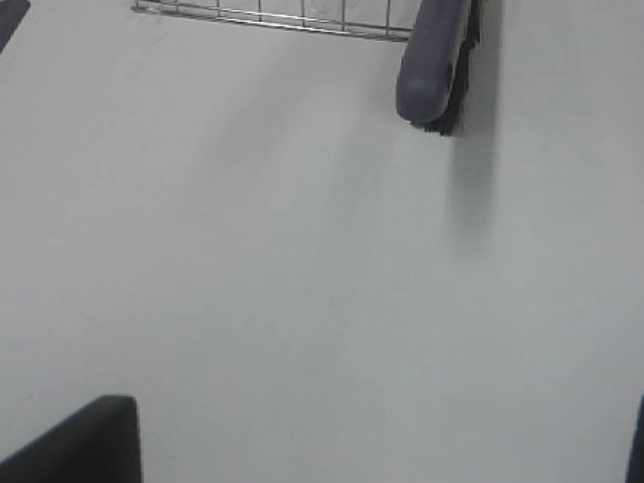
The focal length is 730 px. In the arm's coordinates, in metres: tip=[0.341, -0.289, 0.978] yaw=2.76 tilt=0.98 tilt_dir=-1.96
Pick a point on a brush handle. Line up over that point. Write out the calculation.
Brush handle: at (438, 34)
Where the gripper would land: below the image
Error right in the image: about 0.035 m
Error up in the image: about 0.288 m
Image right, in the arm's axes = (cos(yaw), sin(yaw)) = (cos(2.76), sin(2.76)) = (-0.928, 0.372)
Image up, in the arm's axes = (-sin(yaw), cos(yaw)) = (-0.372, -0.928)
Move = error right * image right + error up * image up = 0.035 * (-0.928, 0.372) + 0.288 * (-0.372, -0.928) = (-0.140, -0.254) m
Target = tip + move = (0.341, -0.289) + (-0.140, -0.254) = (0.201, -0.543) m
Length of the move = sqrt((-0.140)^2 + (-0.254)^2) = 0.290 m
Lined up already (within 0.02 m)? 0.290 >= 0.02, so no
